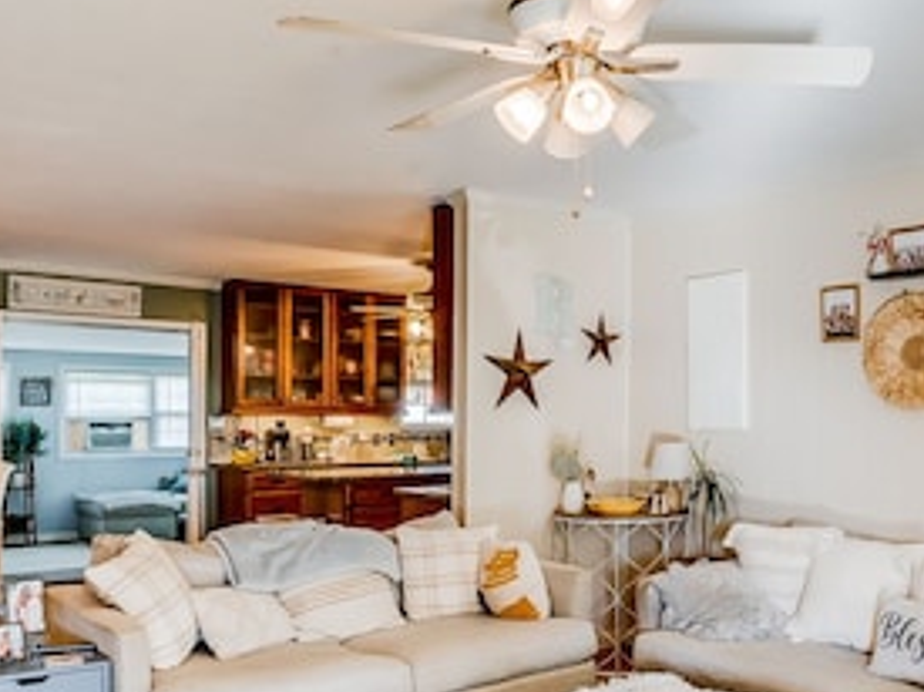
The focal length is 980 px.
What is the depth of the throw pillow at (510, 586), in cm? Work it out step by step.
Edges: (514, 541), (514, 620)
Physical span ≈ 32.9 cm
Span in pixels = 620 - 541 = 79 px
Distance = focal length * physical span / span in pixels = 980 * 32.9 / 79 = 408.1 cm
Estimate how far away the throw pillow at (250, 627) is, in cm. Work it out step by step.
Edges: (195, 621), (293, 622)
Physical span ≈ 35.1 cm
Span in pixels = sqrt((293 - 195)^2 + (622 - 621)^2) = 98 px
Distance = focal length * physical span / span in pixels = 980 * 35.1 / 98 = 351.0 cm
